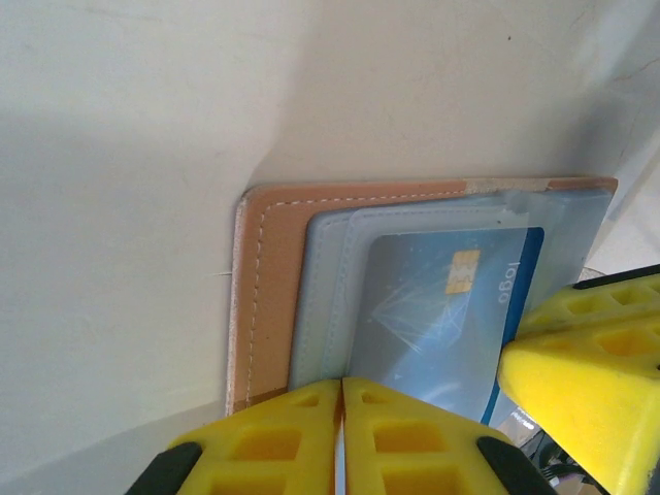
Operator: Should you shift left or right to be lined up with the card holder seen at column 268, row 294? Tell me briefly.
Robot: The card holder seen at column 268, row 294? left.
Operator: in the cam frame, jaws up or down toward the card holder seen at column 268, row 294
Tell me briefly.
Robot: In the picture, up.
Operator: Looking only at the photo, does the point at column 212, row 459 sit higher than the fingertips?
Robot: No.
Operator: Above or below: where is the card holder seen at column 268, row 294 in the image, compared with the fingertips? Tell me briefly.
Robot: The card holder seen at column 268, row 294 appears above the fingertips in the image.
